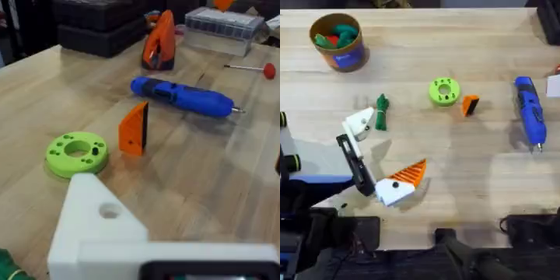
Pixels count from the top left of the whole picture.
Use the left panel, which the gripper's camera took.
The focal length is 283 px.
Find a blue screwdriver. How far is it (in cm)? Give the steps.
Pixel: (184, 95)
Opposite edges: (130, 85), (241, 110)
Size in pixels = √((241 - 130)² + (110 - 85)²) = 114 px
Actual size ≈ 21.9 cm
Distance from the camera = focal length × actual size / size in pixels = 283 × 21.9 / 114 = 54.4 cm
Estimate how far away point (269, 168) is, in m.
0.429
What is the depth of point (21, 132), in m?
0.470
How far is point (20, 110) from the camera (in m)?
0.522
